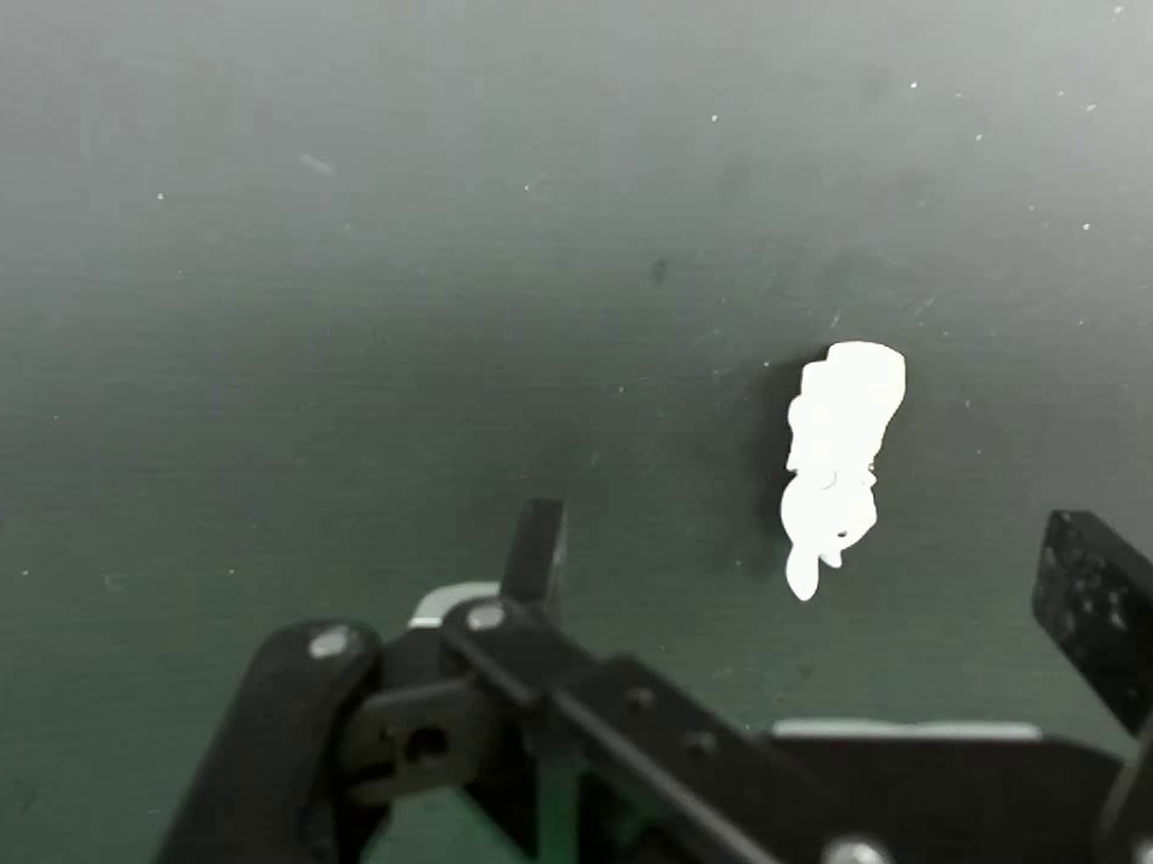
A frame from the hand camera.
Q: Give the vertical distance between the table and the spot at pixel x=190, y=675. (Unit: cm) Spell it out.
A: zero centimetres
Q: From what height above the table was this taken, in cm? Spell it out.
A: thirty centimetres
